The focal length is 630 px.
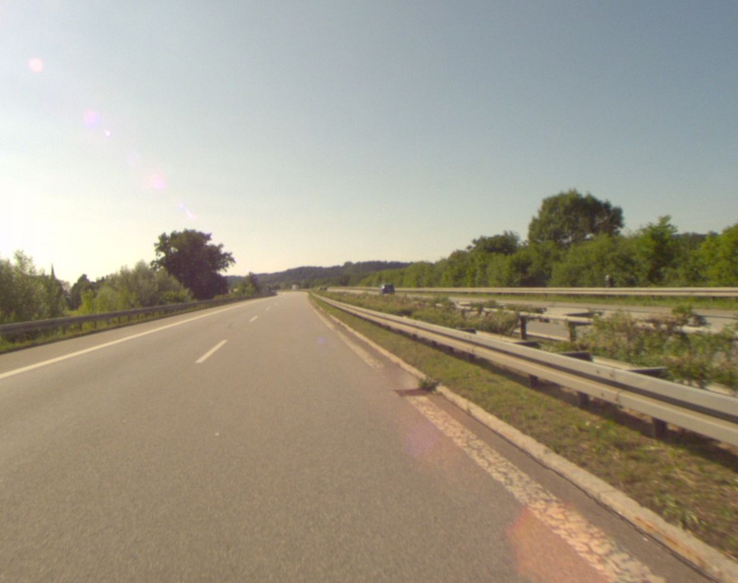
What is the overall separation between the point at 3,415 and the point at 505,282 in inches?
2069

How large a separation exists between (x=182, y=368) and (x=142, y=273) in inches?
1914

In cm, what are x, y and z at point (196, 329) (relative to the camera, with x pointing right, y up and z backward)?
(-758, -160, -2618)

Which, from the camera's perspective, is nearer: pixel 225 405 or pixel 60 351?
pixel 225 405

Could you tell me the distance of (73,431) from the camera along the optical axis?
7.26 m

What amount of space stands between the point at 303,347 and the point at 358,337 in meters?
2.79

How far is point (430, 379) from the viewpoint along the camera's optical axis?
1030cm

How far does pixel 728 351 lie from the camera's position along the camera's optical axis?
21.1 ft

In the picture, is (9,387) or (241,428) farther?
(9,387)

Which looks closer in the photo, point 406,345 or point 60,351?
point 406,345

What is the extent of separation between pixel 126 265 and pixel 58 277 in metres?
22.8

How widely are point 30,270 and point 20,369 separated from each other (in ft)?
63.2

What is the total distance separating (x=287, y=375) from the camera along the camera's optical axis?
1205cm

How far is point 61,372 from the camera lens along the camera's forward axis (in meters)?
12.7

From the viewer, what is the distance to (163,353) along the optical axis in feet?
53.8

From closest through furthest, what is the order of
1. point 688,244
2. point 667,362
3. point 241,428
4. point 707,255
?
1. point 667,362
2. point 241,428
3. point 707,255
4. point 688,244

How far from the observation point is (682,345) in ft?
23.2

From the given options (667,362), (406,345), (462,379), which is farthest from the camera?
(406,345)

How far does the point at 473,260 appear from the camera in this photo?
69357 mm

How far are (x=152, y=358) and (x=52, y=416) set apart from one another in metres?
7.10

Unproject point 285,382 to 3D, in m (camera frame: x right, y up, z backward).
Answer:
(-1.59, -1.62, -11.16)

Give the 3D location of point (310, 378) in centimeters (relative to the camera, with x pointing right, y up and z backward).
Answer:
(-120, -161, -1170)

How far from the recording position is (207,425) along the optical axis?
7.57m
